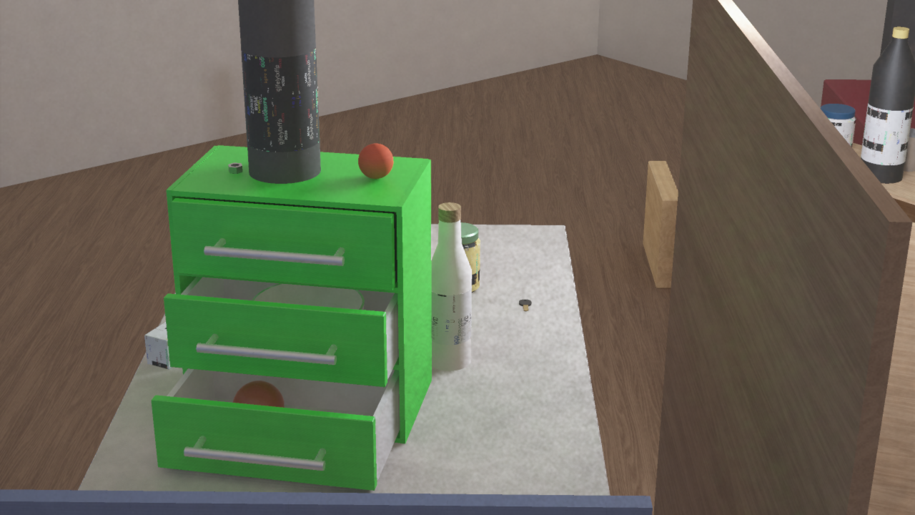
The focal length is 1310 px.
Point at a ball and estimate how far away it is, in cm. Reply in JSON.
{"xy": [375, 161], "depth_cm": 156.2}
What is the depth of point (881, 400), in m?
1.20
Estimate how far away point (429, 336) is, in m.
1.74
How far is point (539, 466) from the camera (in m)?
1.58
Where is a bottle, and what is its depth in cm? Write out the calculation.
Position in the image: (450, 294)
Endpoints: (451, 202), (451, 370)
Span in the image = 370 - 202 = 168 px
Real span ≈ 23.7 cm
Distance from the camera = focal length * real span / span in the image = 1310 * 23.7 / 168 = 184.8 cm
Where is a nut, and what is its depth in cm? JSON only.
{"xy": [235, 168], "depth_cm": 160.0}
